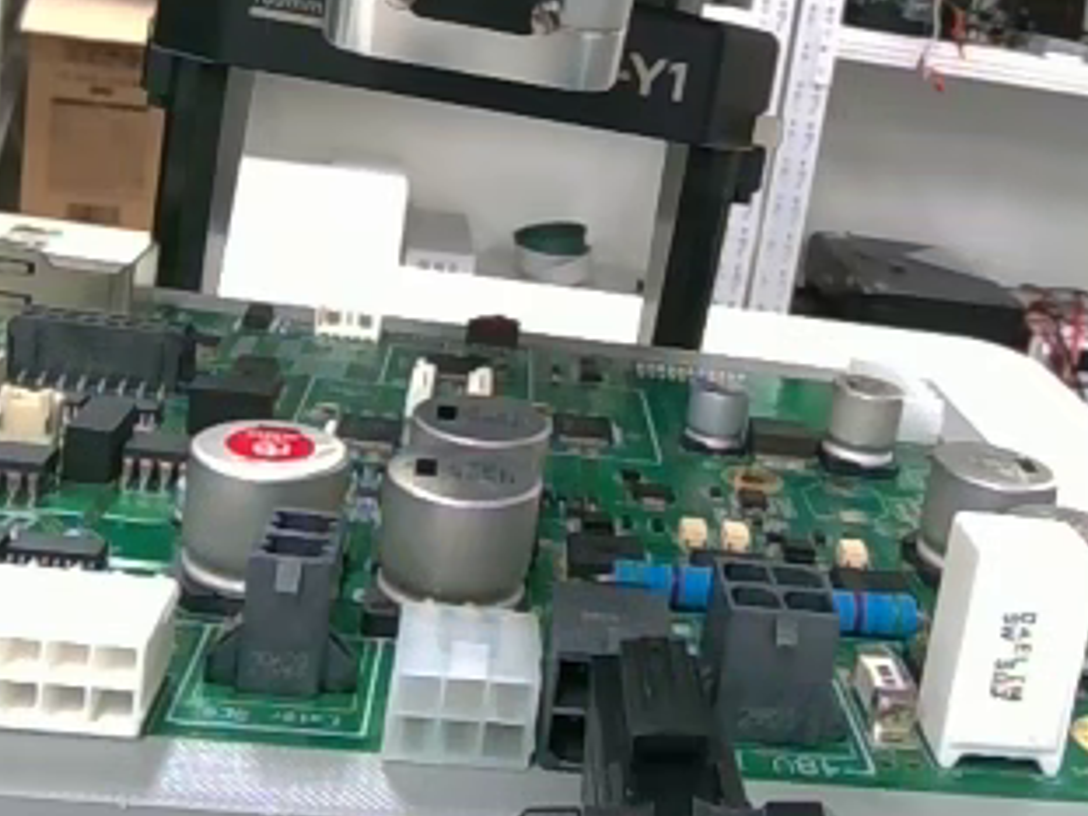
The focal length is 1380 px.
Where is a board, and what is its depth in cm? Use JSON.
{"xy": [757, 513], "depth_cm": 21.7}
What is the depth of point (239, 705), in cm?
14.2
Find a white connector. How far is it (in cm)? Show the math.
Location: (463, 726)
Endpoints: (457, 764), (471, 607)
Apparent size = √((471 − 457)² + (764 − 607)²) = 158 px
Actual size ≈ 1.7 cm
Depth = focal length × actual size ÷ apparent size = 1380 × 1.7 ÷ 158 = 14.8 cm
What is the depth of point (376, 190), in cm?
256.8
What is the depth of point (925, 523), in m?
0.208
